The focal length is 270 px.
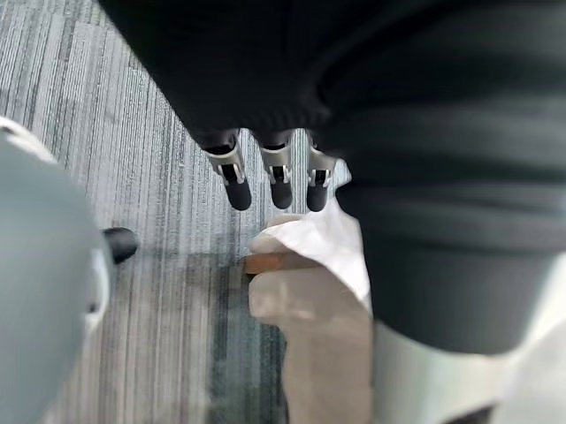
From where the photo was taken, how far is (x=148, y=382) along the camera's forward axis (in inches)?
19.72

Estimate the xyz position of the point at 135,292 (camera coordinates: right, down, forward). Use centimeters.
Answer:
(-29.5, 13.8, 51.1)

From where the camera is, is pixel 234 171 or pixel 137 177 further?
pixel 137 177

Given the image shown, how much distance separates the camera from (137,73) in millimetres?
544

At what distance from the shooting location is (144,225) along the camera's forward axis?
535 millimetres

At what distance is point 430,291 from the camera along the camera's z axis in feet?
0.227

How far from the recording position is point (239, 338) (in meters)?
0.578

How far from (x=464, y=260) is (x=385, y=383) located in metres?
0.052

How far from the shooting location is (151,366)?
507 mm

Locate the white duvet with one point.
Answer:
[323, 243]

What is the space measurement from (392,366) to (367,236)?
0.043m

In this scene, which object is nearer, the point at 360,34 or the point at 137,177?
the point at 360,34

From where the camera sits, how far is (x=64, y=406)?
447 mm

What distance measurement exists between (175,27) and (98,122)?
1.938ft

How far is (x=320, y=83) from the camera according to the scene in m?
0.065

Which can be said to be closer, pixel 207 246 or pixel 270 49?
pixel 270 49

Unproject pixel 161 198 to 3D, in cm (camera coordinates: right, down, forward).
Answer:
(-26.6, -4.6, 55.3)
